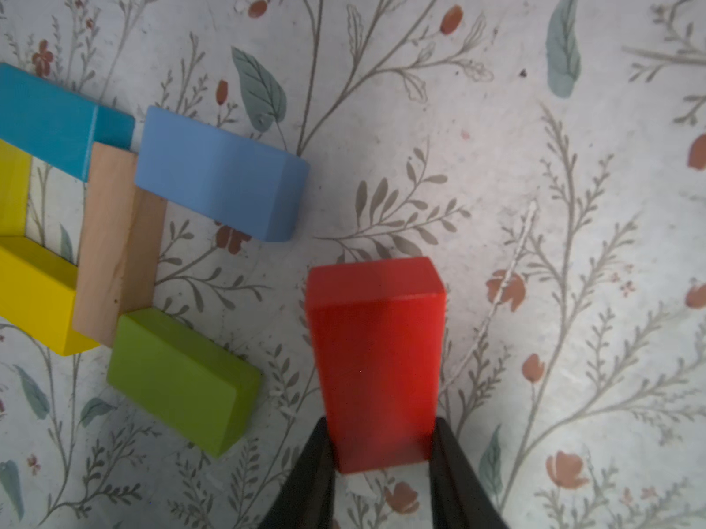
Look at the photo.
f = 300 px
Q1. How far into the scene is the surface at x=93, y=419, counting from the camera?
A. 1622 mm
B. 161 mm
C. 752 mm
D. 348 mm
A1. B

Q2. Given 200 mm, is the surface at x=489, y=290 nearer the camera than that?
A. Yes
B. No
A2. A

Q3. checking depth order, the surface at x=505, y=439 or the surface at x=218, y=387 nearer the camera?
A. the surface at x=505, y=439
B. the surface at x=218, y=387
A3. A

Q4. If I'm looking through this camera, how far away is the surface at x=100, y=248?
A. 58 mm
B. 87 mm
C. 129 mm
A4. C

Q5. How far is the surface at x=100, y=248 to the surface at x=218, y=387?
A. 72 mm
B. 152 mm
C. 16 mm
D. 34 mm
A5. A

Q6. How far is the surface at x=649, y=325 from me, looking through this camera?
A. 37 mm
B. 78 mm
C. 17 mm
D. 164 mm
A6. B

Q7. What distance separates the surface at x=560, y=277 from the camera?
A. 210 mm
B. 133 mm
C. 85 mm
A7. C

